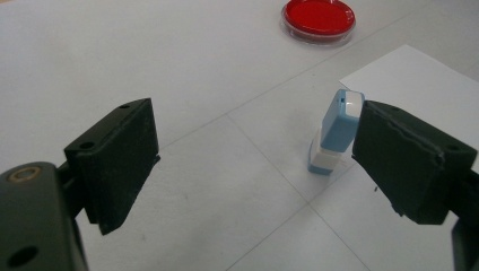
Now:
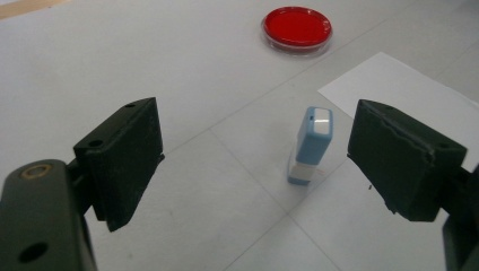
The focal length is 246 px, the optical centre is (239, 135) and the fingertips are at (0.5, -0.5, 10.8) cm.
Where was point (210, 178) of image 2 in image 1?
[227, 164]
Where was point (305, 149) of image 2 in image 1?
[333, 134]
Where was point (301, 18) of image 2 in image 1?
[323, 7]
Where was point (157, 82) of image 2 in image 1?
[174, 66]
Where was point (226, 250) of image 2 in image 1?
[244, 237]
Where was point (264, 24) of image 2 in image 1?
[285, 11]
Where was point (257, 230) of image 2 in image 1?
[276, 219]
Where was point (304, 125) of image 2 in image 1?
[333, 108]
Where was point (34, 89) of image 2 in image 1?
[49, 68]
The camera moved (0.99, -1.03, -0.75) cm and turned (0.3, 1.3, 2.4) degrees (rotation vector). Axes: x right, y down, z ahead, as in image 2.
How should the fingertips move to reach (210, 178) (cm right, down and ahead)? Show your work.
Match in image 1: (227, 164)
Lens distortion: small
Corrected for the turn = (227, 164) rotated by (-0.3, -1.3, -2.4) degrees = (223, 166)
Disparity in x = 223 - 210 = 13 px
Pixels from centre = 223 - 239 = -16 px
Depth = (focal length * move right - pixels from centre * move ahead) / disparity = (246 * 0.99 - (-16) * (-0.75)) / 13 = (243.54 - 12) / 13 = 231.54 / 13 = 17.8 cm
Right of the camera = (x - centre x) * depth / focal length = (210 - 239) * 17.8 / 246 = -2.1 cm
Down from the camera = (y - centre y) * depth / focal length = (178 - 135) * 17.8 / 246 = 3.1 cm
From the fingertips = (right, down, depth) - fingertips = (-2.1, 3.1, 17.8) - (0.5, -0.5, 10.8) = (-2.6, 3.6, 7.0) cm
If I closed now, would that point be between the fingertips? no
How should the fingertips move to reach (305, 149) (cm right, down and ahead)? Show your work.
Match in image 1: (333, 134)
Lens distortion: small
Corrected for the turn = (333, 134) rotated by (-0.3, -1.3, -2.4) degrees = (327, 132)
Disparity in x = 327 - 305 = 22 px
Pixels from centre = 327 - 239 = 88 px
Depth = (focal length * move right - pixels from centre * move ahead) / disparity = (246 * 0.99 - 88 * (-0.75)) / 22 = (243.54 - (-66)) / 22 = 309.54 / 22 = 14.1 cm
Right of the camera = (x - centre x) * depth / focal length = (305 - 239) * 14.1 / 246 = 3.8 cm
Down from the camera = (y - centre y) * depth / focal length = (149 - 135) * 14.1 / 246 = 0.8 cm
From the fingertips = (right, down, depth) - fingertips = (3.8, 0.8, 14.1) - (0.5, -0.5, 10.8) = (3.3, 1.3, 3.3) cm
If I closed now, would that point be between the fingertips? no
